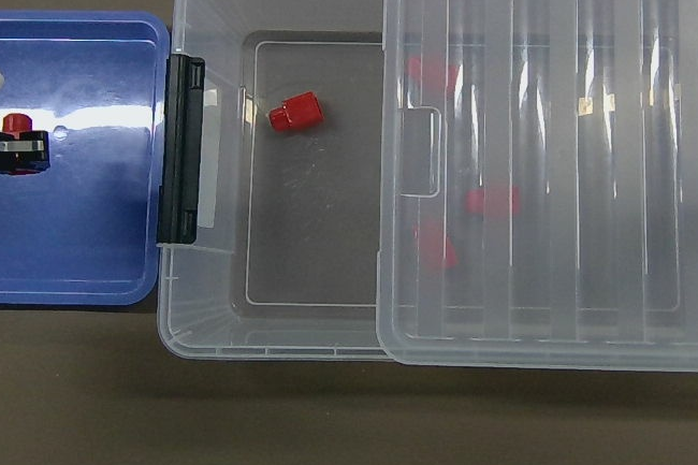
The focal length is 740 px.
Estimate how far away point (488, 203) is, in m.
0.680
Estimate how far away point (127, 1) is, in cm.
88.1
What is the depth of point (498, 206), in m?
0.677
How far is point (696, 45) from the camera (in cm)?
69.3
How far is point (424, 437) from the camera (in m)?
0.820
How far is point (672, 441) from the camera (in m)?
0.819
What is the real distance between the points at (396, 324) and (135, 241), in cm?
35.3
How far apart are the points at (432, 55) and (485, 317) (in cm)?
24.8
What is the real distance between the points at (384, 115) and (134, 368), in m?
0.428
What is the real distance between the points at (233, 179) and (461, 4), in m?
0.341
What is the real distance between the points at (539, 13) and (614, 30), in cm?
7.3
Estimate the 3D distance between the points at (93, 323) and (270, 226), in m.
0.227
